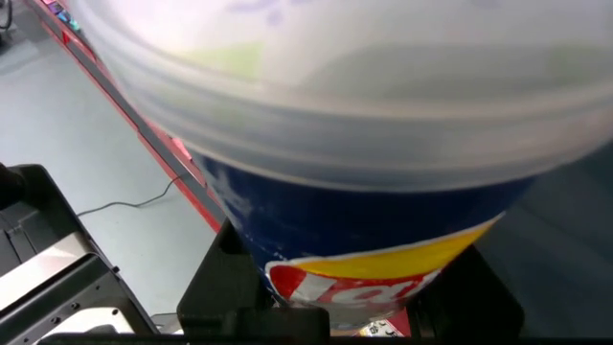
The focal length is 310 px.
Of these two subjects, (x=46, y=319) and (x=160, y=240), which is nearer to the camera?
(x=46, y=319)

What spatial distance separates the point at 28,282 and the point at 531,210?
60.3 cm

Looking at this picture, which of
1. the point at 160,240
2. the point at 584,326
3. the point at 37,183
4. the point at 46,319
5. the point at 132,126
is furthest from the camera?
the point at 132,126

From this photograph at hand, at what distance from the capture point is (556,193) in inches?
11.49

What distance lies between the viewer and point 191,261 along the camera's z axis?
1265mm

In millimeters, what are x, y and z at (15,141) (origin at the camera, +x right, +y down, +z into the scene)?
(-1649, -184, 1794)

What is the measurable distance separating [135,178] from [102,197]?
0.17 metres

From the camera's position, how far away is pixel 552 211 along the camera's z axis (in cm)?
28.1

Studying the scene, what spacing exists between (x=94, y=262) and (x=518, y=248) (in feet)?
1.71

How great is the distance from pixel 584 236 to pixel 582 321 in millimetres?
75

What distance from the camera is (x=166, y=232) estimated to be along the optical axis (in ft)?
4.42

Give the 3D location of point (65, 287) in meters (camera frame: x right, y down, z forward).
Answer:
(-0.326, 0.155, 0.429)

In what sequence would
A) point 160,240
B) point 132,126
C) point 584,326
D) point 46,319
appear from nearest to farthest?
point 584,326, point 46,319, point 160,240, point 132,126

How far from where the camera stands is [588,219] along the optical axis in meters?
0.28

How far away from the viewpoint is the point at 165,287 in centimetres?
122.9

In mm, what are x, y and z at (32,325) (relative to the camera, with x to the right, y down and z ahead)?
(-349, 194, 404)

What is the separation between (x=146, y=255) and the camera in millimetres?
1313

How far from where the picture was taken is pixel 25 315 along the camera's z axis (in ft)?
1.33

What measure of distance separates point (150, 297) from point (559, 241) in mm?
1322

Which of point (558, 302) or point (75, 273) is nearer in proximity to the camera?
point (558, 302)

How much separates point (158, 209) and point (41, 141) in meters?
0.95

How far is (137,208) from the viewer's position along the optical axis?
4.709ft

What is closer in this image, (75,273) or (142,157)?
(75,273)
